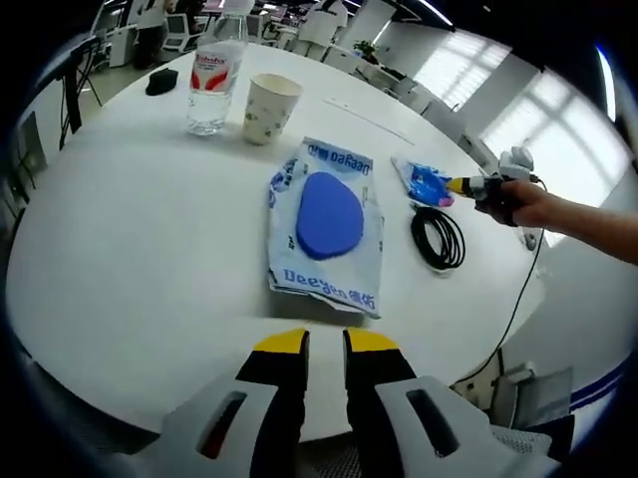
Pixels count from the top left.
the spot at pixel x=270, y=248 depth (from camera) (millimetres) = 165
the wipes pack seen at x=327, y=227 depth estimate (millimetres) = 208
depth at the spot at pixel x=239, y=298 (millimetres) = 146
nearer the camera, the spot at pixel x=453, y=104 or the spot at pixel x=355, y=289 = spot at pixel x=355, y=289
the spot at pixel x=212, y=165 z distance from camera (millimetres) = 195
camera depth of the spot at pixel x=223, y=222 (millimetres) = 171
